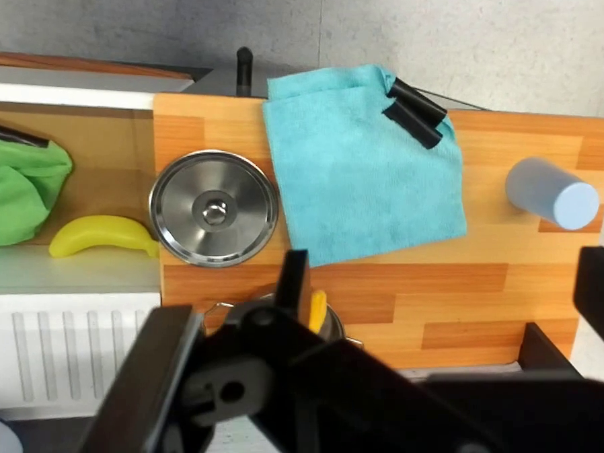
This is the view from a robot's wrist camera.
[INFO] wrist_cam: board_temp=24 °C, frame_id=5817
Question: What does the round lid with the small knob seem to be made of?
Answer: Shiny metal, probably steel

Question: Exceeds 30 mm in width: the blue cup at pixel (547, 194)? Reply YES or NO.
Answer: YES

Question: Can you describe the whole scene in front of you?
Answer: I'm looking down at a toy-kitchen-like setup with a striped wooden surface holding a turquoise cloth, a round metal lid, a metal pot and a pale blue cylinder. To the left is a recessed area with a green cloth and a yellow banana-shaped object, above a white ridged surface. Dark parts, probably of my gripper, block some of the lower view.

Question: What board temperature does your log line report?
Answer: 24 °C

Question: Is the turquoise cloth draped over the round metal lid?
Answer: No, the cloth lies beside the lid and leaves it uncovered.

